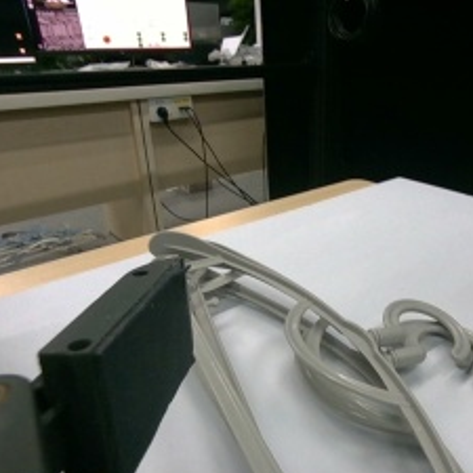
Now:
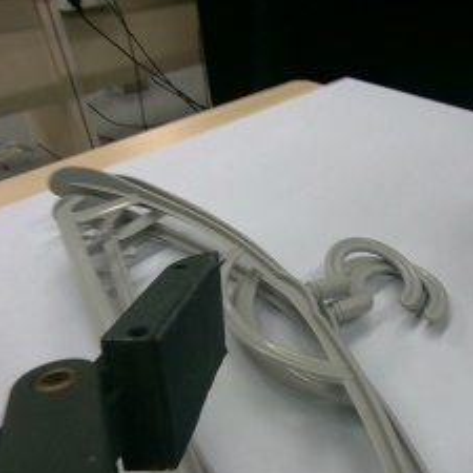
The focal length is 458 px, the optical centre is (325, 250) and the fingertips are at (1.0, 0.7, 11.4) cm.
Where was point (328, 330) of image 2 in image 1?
[386, 365]
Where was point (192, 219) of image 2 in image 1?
[266, 277]
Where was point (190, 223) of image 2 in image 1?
[264, 281]
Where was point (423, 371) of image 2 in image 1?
out of view
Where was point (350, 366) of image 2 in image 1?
[407, 396]
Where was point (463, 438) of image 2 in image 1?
out of view
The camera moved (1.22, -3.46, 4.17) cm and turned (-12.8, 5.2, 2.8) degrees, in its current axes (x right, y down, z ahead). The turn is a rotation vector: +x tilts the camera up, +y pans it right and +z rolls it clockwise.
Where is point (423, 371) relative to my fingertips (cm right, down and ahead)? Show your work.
Same point in image 1: out of view, so can't triangulate
Estimated depth ≈ 25.8 cm
Right of the camera = (x - centre x) × depth / focal length = (423 - 325) × 25.8 / 458 = 5.5 cm
Down from the camera = (y - centre y) × depth / focal length = (371 - 250) × 25.8 / 458 = 6.8 cm
Offset = (right, down, depth) - fingertips = (5.5, 6.8, 25.8) - (1.0, 0.7, 11.4) = (4.5, 6.1, 14.4) cm
Would the fingertips close on that exact spot? no
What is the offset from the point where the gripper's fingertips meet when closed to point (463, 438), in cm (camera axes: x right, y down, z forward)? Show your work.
Same point in image 1: out of view, so can't triangulate
Estimated depth ≈ 22.6 cm
Right of the camera = (x - centre x) × depth / focal length = (463 - 325) × 22.6 / 458 = 6.8 cm
Down from the camera = (y - centre y) × depth / focal length = (438 - 250) × 22.6 / 458 = 9.3 cm
Offset = (right, down, depth) - fingertips = (6.8, 9.3, 22.6) - (1.0, 0.7, 11.4) = (5.8, 8.6, 11.2) cm
Would the fingertips close on that exact spot? no
